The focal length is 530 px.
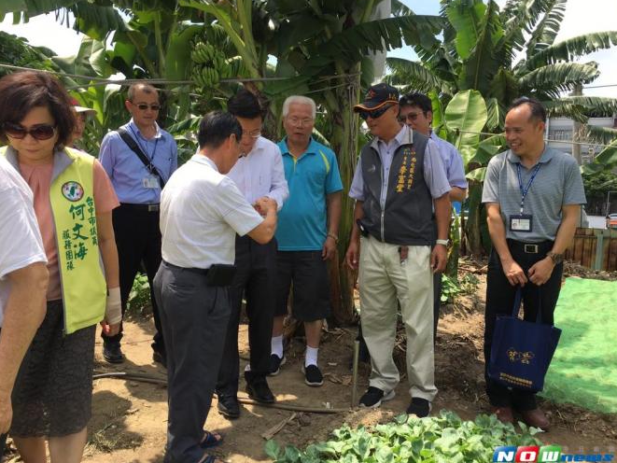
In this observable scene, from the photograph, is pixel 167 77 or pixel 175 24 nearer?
pixel 167 77

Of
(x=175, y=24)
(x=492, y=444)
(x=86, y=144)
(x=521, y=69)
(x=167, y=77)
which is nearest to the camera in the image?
(x=492, y=444)

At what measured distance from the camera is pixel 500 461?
7.06 feet

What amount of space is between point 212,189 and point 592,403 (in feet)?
10.0

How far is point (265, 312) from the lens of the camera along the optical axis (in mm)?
3342

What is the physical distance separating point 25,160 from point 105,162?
70.6 inches

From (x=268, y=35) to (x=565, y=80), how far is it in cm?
835

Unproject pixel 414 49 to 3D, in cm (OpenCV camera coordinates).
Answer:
(250, -426, 1246)

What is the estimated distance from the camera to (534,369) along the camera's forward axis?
10.4ft

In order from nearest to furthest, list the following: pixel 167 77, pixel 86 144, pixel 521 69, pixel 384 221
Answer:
pixel 384 221, pixel 167 77, pixel 86 144, pixel 521 69

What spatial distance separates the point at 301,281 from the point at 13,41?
889 cm

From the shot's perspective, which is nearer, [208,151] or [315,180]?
[208,151]

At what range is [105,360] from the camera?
418 centimetres

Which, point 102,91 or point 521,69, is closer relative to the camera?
point 102,91

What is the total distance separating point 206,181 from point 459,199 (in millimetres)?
2312

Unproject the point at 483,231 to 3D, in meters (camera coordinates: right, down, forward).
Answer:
(3.38, 0.01, 10.23)

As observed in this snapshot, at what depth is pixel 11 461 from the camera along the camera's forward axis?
2821mm

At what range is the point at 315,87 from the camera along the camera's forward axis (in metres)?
4.81

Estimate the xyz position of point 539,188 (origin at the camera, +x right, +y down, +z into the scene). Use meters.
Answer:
(1.42, -0.27, 3.28)

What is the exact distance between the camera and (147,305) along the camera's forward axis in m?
5.74

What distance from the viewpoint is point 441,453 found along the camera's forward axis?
2400mm

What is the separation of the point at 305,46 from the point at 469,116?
3.74 meters

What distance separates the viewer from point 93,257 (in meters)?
2.20
